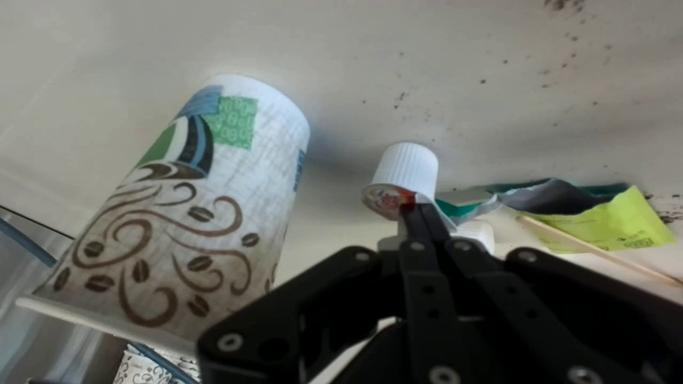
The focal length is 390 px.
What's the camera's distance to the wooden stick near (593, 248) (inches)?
approx. 8.0 inches
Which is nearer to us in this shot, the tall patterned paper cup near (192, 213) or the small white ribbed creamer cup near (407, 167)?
the tall patterned paper cup
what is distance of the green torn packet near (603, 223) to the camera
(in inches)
approx. 7.0 inches
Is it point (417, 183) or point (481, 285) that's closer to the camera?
point (481, 285)
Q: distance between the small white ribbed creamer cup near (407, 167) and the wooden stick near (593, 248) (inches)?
approx. 4.4 inches
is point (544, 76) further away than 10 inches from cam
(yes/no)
no
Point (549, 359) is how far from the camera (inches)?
approx. 2.9 inches
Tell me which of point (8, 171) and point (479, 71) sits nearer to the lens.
point (479, 71)
